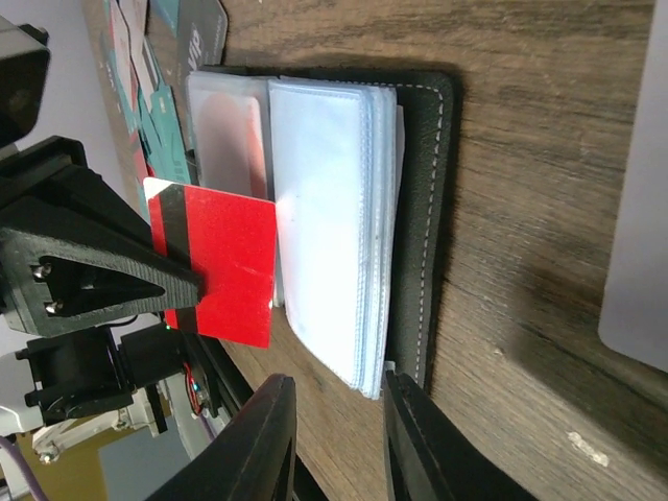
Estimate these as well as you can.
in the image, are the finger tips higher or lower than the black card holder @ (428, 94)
In the image, the finger tips appear lower than the black card holder @ (428, 94).
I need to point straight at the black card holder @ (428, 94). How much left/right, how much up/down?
Shift it 2.0 centimetres right and 6.5 centimetres up.
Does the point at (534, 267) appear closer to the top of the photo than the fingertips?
Yes.
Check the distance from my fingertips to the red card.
About 9.4 centimetres.
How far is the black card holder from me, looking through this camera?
That's 9.2 centimetres.
